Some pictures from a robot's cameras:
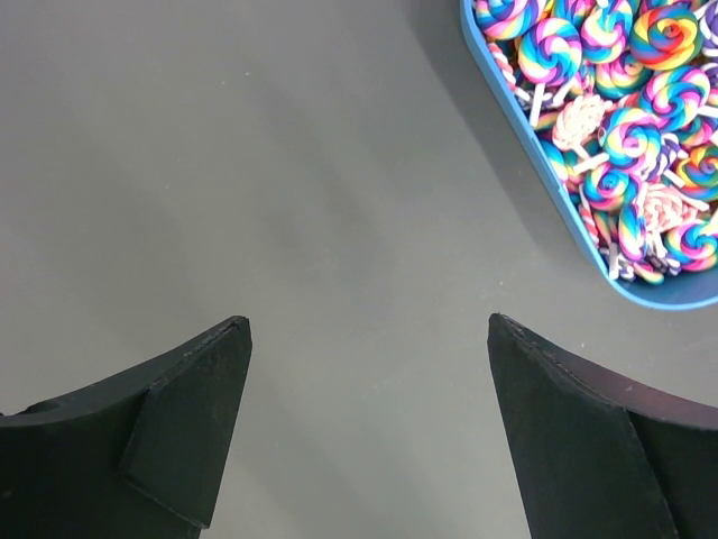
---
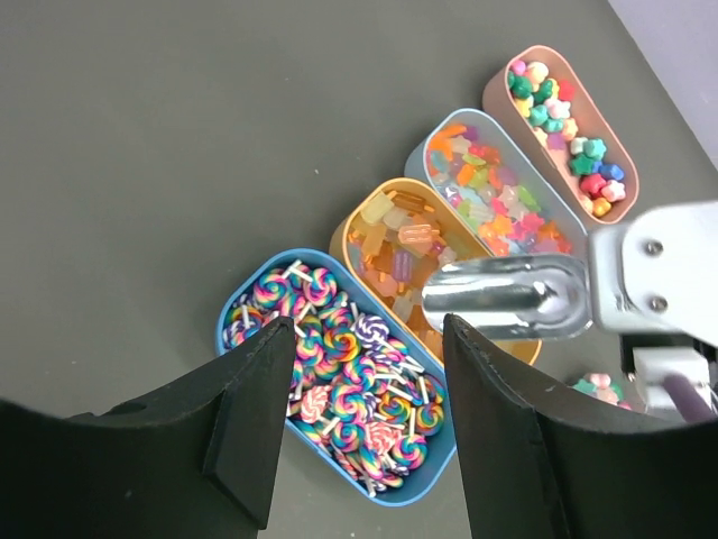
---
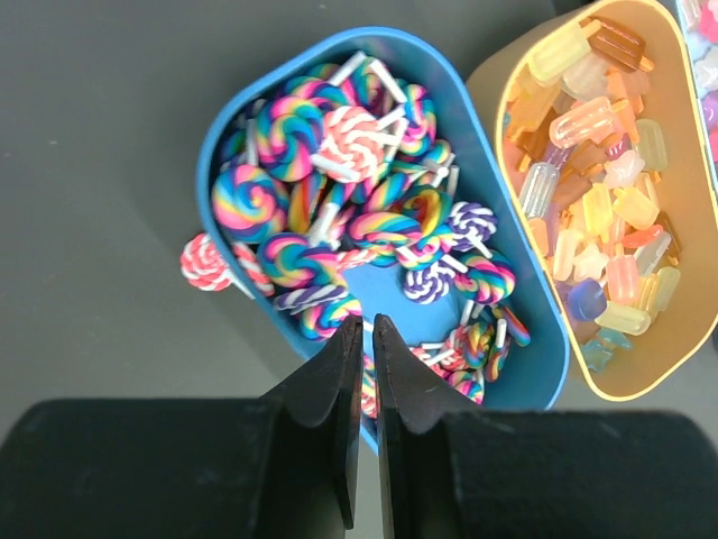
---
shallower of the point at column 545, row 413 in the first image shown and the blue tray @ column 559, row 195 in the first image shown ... point at column 545, row 413 in the first image shown
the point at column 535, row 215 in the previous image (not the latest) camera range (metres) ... 0.421
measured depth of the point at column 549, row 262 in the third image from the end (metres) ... 0.240
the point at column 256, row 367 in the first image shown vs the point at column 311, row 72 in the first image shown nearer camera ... point at column 311, row 72 in the first image shown
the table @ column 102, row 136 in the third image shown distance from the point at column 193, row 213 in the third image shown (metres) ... 0.041
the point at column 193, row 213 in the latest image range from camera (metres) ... 0.174
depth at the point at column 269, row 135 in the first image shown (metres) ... 0.239
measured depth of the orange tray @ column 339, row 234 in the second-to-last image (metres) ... 0.326
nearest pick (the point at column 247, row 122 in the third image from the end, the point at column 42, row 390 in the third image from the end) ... point at column 247, row 122 in the third image from the end
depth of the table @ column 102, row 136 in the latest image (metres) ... 0.157
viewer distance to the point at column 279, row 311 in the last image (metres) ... 0.160
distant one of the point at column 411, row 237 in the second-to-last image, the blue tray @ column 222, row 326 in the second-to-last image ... point at column 411, row 237 in the second-to-last image
